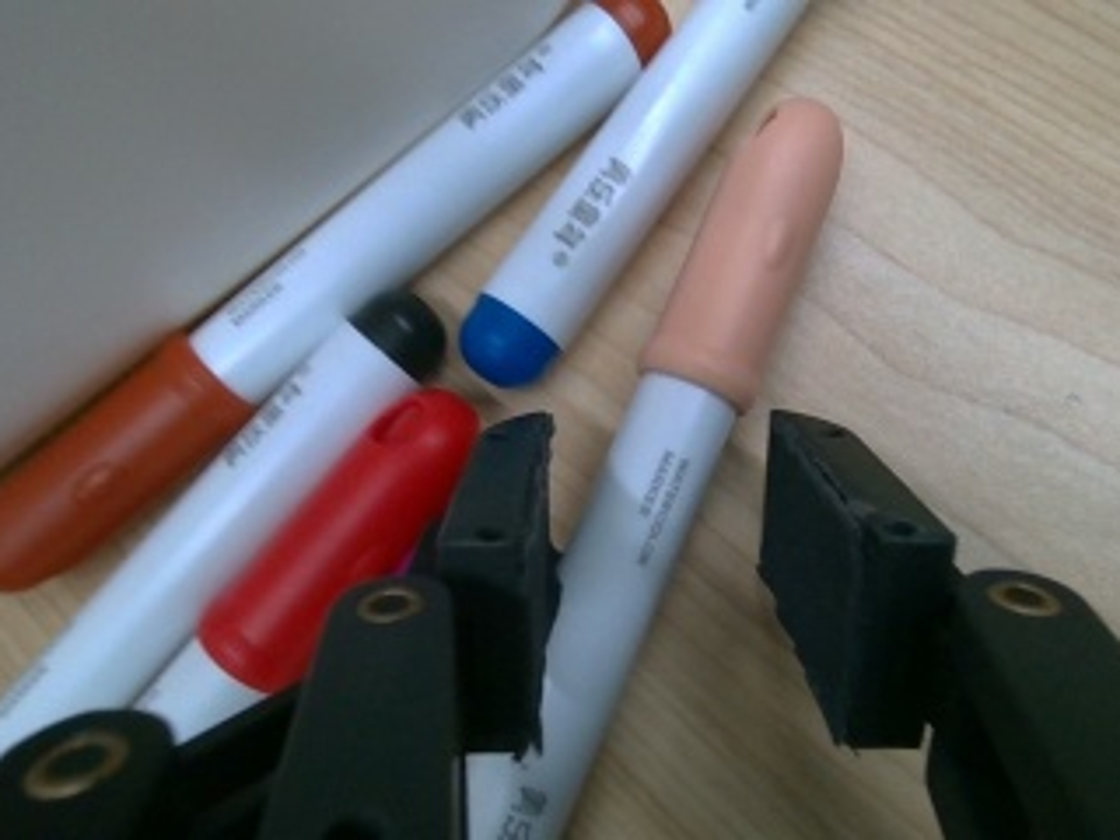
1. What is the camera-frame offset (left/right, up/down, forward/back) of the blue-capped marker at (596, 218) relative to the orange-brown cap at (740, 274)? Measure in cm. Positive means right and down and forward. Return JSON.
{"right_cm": -1.9, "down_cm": -0.9, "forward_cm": 0.5}
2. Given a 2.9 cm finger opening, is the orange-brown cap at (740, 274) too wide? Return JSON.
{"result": false}
